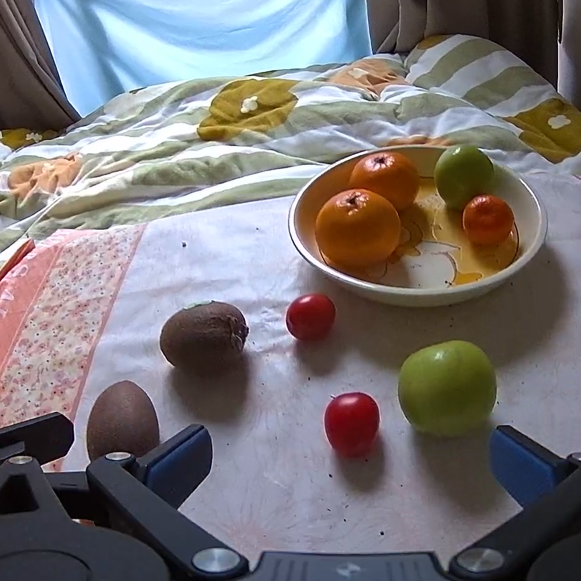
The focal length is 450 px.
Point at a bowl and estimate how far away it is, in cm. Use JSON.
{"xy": [435, 269], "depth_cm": 32.9}
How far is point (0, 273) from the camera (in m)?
0.391
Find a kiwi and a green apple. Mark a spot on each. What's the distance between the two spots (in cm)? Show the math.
Kiwi: at (204, 337), depth ≈ 27.2 cm
Green apple: at (446, 384), depth ≈ 22.1 cm
Difference in the image plane ≈ 14.0 cm
Depth difference = 27.2 − 22.1 = 5.1 cm
Total distance = √(difference in the image plane² + depth difference²) = √(14.0² + 5.1²) = 14.9 cm
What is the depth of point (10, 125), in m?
1.217
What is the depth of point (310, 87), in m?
0.921
